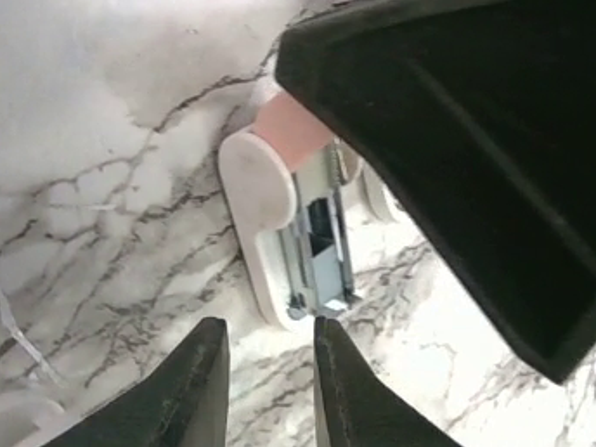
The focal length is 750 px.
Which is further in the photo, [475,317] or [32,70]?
[475,317]

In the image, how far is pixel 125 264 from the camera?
18.1 cm

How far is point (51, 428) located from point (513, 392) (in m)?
0.214

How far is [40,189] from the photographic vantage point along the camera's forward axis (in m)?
0.164

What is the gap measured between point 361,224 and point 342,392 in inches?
5.48

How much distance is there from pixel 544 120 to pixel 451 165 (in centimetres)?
2.2

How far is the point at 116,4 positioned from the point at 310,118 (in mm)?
51

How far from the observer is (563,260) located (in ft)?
0.363

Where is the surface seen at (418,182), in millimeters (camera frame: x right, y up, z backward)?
(21, 7, -132)

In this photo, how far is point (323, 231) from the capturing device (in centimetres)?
19.1

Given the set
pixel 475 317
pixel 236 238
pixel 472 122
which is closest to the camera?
pixel 472 122

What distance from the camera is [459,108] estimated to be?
4.67 inches

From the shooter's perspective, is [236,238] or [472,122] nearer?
[472,122]

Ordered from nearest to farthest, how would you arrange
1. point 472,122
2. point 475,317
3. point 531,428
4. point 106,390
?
point 472,122, point 106,390, point 475,317, point 531,428

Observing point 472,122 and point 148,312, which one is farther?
point 148,312

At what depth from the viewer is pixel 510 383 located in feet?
1.030

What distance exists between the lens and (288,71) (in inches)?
5.85

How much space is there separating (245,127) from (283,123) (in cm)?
2.7

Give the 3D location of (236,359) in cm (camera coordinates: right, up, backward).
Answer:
(-1.7, -3.8, -20.9)

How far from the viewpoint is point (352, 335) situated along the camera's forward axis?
9.55 inches

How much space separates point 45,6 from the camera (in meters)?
0.161

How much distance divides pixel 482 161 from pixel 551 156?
1.3 cm

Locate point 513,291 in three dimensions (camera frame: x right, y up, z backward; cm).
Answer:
(3.5, -1.1, -11.9)
